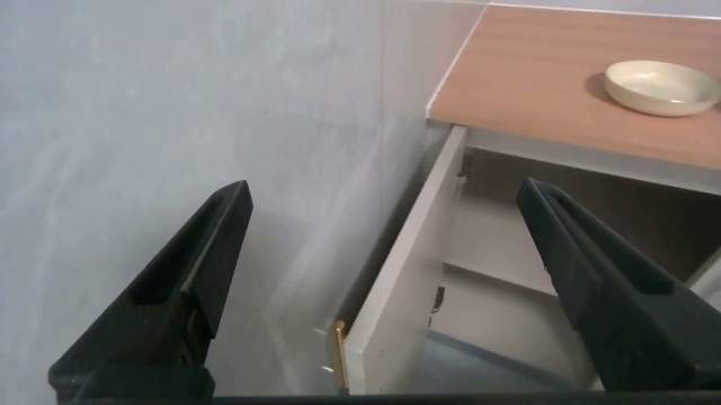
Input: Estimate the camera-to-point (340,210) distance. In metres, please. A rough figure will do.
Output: 0.30
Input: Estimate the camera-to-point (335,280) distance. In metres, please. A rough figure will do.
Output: 0.34
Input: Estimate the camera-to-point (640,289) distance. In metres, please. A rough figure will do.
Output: 0.08
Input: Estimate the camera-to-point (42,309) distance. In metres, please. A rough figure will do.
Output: 0.10
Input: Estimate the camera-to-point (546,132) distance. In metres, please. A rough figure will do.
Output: 0.49
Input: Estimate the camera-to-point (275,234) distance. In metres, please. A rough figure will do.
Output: 0.22
